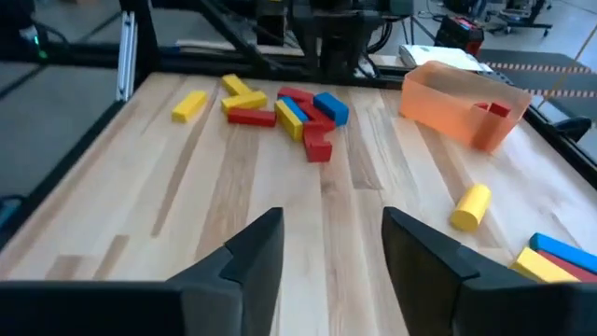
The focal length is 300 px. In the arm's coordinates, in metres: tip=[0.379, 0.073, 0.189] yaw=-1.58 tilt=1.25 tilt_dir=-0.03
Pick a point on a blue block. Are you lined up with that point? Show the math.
Blue block: at (326, 103)
Where the gripper would land if it went straight down: below the image
Error right in the image ≈ 0.034 m
Error up in the image ≈ 0.390 m
Image right, in the arm's axes = (cos(yaw), sin(yaw)) = (cos(-1.58), sin(-1.58)) = (-0.009, -1.000)
Image up, in the arm's axes = (-sin(yaw), cos(yaw)) = (1.000, -0.009)
Move = error right * image right + error up * image up = 0.034 * (-0.009, -1.000) + 0.390 * (1.000, -0.009) = (0.390, -0.038) m
Target = tip + move = (0.379, 0.073) + (0.390, -0.038) = (0.769, 0.035) m
Length of the move = sqrt(0.390^2 + (-0.038)^2) = 0.392 m
Lined up (within 0.02 m)? 0.392 >= 0.02, so no
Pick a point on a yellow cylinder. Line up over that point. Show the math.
Yellow cylinder: at (467, 215)
Where the gripper would land if it went straight down: below the image
Error right in the image ≈ 0.187 m
Error up in the image ≈ 0.165 m
Image right, in the arm's axes = (cos(yaw), sin(yaw)) = (cos(-1.58), sin(-1.58)) = (-0.009, -1.000)
Image up, in the arm's axes = (-sin(yaw), cos(yaw)) = (1.000, -0.009)
Move = error right * image right + error up * image up = 0.187 * (-0.009, -1.000) + 0.165 * (1.000, -0.009) = (0.163, -0.188) m
Target = tip + move = (0.379, 0.073) + (0.163, -0.188) = (0.542, -0.115) m
Length of the move = sqrt(0.163^2 + (-0.188)^2) = 0.249 m
Already lined up (within 0.02 m)? 0.249 >= 0.02, so no
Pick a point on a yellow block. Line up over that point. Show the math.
Yellow block: at (187, 107)
Where the gripper would land if it went straight down: below the image
Error right in the image ≈ -0.190 m
Error up in the image ≈ 0.366 m
Image right, in the arm's axes = (cos(yaw), sin(yaw)) = (cos(-1.58), sin(-1.58)) = (-0.009, -1.000)
Image up, in the arm's axes = (-sin(yaw), cos(yaw)) = (1.000, -0.009)
Move = error right * image right + error up * image up = -0.190 * (-0.009, -1.000) + 0.366 * (1.000, -0.009) = (0.368, 0.187) m
Target = tip + move = (0.379, 0.073) + (0.368, 0.187) = (0.747, 0.260) m
Length of the move = sqrt(0.368^2 + 0.187^2) = 0.413 m
Already lined up (within 0.02 m)? 0.413 >= 0.02, so no
